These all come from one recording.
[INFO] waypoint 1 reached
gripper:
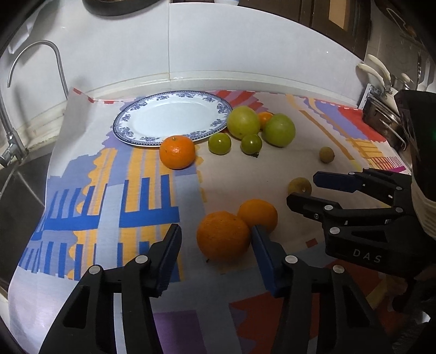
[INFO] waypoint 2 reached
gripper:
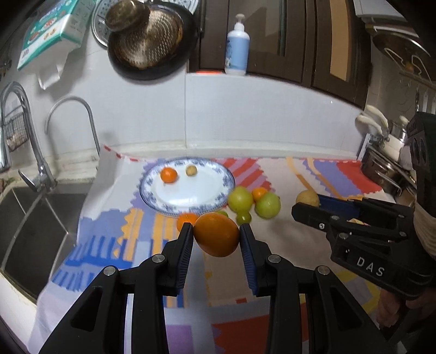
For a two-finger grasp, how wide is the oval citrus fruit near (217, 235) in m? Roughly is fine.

0.03 meters

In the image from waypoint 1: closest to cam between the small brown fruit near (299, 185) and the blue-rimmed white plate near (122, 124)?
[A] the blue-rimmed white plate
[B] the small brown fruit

[B]

